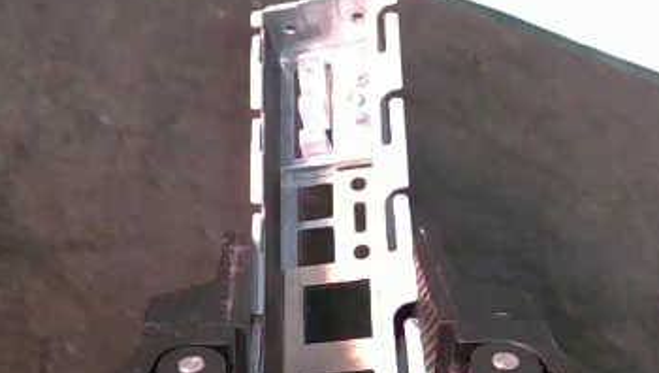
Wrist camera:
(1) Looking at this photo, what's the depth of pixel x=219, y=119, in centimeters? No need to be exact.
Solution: 20
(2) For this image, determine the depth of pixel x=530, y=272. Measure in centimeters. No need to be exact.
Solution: 23
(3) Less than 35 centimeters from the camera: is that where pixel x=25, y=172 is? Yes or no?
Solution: Yes.
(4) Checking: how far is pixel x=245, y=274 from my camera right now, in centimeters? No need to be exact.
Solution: 15
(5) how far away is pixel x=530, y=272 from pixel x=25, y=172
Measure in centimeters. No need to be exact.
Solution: 14
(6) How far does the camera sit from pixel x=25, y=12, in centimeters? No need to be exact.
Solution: 18
